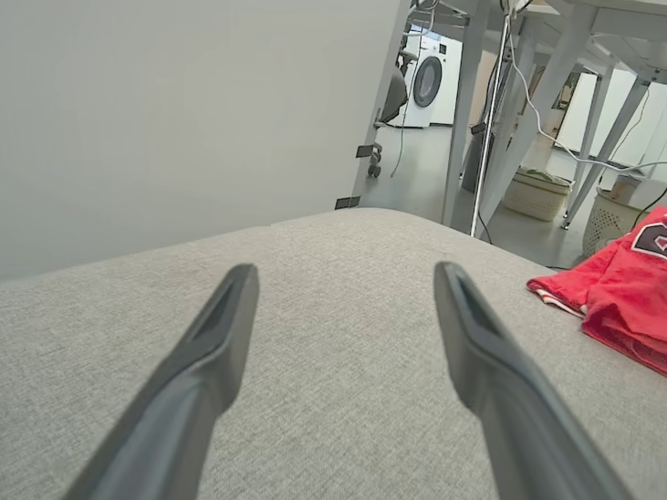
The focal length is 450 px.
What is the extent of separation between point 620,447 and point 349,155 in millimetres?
591

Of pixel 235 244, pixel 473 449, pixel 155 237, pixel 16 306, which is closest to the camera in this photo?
pixel 473 449

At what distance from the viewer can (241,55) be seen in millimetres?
523

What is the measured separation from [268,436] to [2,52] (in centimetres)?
39.4

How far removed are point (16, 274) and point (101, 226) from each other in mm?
95

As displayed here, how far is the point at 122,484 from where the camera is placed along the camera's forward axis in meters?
0.06

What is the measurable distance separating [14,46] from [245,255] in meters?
0.27

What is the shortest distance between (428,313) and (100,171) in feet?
1.21

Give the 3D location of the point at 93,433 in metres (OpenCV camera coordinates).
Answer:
(-0.089, 0.068, 0.162)

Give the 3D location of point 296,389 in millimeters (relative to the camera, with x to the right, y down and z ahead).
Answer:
(-18, 65, 209)

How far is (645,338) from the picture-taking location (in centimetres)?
32.3

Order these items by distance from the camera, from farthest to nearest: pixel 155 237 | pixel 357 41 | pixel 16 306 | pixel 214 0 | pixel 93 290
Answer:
pixel 357 41, pixel 155 237, pixel 214 0, pixel 93 290, pixel 16 306

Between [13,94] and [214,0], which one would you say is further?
[214,0]

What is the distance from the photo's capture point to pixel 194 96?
0.50 meters

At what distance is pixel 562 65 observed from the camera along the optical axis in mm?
981

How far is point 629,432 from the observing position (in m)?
0.24

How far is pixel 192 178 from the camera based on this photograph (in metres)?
0.55

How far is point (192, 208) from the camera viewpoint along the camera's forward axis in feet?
1.86

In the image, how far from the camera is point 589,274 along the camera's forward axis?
0.40 meters

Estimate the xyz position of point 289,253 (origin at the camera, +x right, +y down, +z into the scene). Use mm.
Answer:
(-36, 2, 367)

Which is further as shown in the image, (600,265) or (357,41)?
(357,41)

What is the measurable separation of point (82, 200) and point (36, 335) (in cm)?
29.8

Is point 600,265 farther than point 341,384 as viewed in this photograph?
Yes
